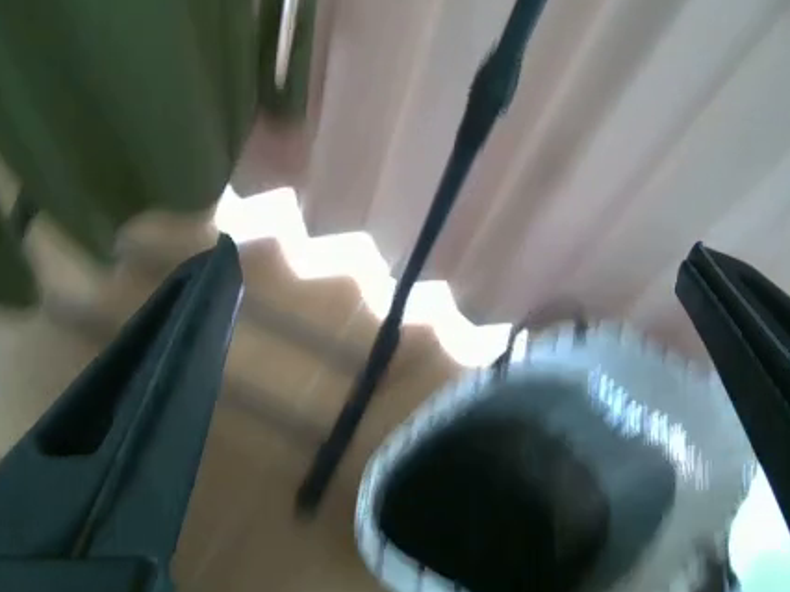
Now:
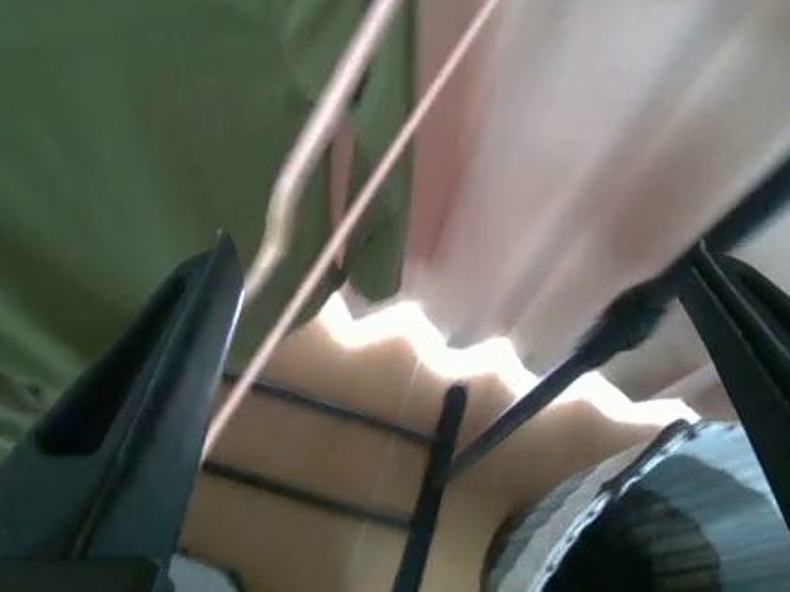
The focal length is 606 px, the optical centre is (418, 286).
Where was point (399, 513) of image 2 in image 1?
[317, 431]
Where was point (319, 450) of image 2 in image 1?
[251, 361]
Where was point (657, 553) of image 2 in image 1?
[559, 510]
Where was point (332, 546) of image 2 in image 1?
[246, 452]
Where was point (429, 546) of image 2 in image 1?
[340, 469]
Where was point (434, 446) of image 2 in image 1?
[362, 378]
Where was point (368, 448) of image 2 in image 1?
[298, 368]
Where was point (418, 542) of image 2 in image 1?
[329, 464]
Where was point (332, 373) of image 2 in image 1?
[277, 296]
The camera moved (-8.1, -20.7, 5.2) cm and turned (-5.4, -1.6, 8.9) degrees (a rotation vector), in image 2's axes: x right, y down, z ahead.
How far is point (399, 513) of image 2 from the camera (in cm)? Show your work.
In image 1: (317, 431)
Lens distortion: small
Corrected for the turn = (317, 431) rotated by (5.4, 1.6, -8.9) degrees = (355, 384)
Disparity in y = 384 − 513 = -129 px
Pixels from centre = 384 − 286 = 98 px
Depth = (focal length × move down − pixels from centre × move ahead) ÷ disparity = (606 × (-20.7) − 98 × 5.2) ÷ (-129) = (-12544.2 − 509.6) ÷ (-129) = -13053.8 ÷ (-129) = 101.2 cm
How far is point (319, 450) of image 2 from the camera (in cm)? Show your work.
In image 1: (251, 361)
Lens distortion: small
Corrected for the turn = (251, 361) rotated by (5.4, 1.6, -8.9) degrees = (279, 327)
Disparity in y = 327 − 450 = -123 px
Pixels from centre = 327 − 286 = 41 px
Depth = (focal length × move down − pixels from centre × move ahead) ÷ disparity = (606 × (-20.7) − 41 × 5.2) ÷ (-123) = (-12544.2 − 213.2) ÷ (-123) = -12757.4 ÷ (-123) = 103.7 cm
